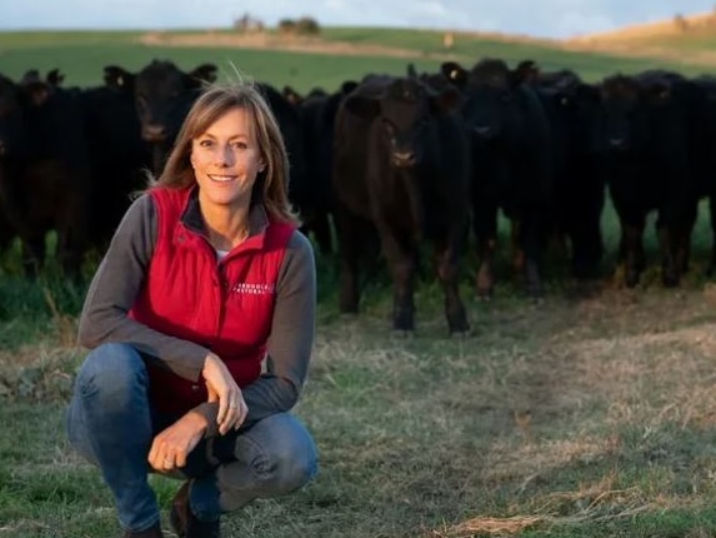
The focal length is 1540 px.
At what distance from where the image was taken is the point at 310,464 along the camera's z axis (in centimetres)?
531

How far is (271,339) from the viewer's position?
17.7 ft

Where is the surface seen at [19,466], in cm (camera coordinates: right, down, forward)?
(-156, 91, 711)

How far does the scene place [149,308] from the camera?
209 inches

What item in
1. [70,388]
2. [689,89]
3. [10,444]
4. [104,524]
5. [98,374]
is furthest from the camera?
[689,89]

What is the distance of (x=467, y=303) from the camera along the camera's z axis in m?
13.6

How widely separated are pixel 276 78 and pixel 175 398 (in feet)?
128

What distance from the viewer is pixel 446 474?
707 centimetres

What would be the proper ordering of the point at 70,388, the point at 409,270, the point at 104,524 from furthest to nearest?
1. the point at 409,270
2. the point at 70,388
3. the point at 104,524

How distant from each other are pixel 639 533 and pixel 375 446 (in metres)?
2.04

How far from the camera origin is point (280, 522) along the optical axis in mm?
6289

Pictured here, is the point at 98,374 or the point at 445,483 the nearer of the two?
the point at 98,374

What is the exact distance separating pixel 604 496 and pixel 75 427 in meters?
2.18

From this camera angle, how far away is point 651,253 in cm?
1606

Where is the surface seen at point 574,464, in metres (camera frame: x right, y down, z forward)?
(0.98, 0.89, 6.96)

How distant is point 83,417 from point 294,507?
1513 mm

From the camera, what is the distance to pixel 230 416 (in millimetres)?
5086

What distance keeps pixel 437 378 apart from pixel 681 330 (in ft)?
7.75

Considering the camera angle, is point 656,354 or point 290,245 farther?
point 656,354

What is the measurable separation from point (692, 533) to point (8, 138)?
9186 mm

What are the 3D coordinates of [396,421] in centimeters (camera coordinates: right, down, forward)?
(21, 81, 821)

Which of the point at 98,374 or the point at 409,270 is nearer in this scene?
the point at 98,374

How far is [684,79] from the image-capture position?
52.0 ft
